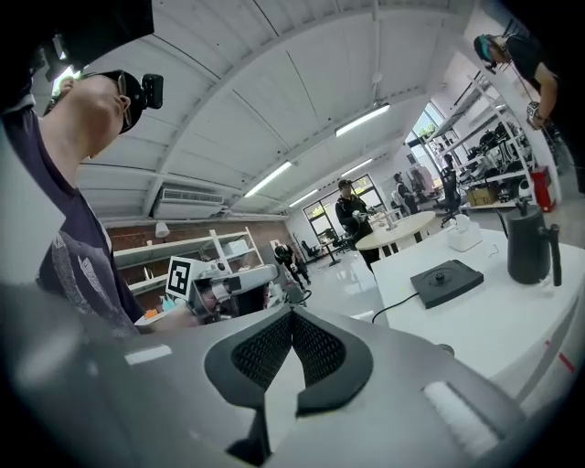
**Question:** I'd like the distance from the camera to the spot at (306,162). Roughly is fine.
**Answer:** 3.2m

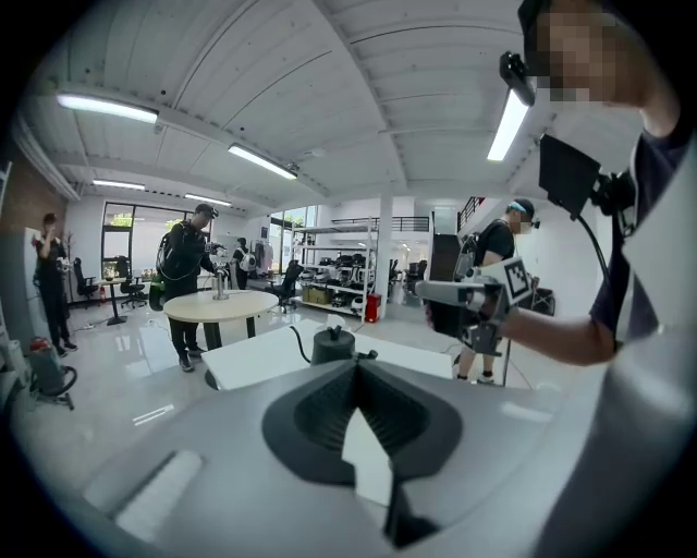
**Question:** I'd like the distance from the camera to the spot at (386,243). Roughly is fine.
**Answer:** 3.2m

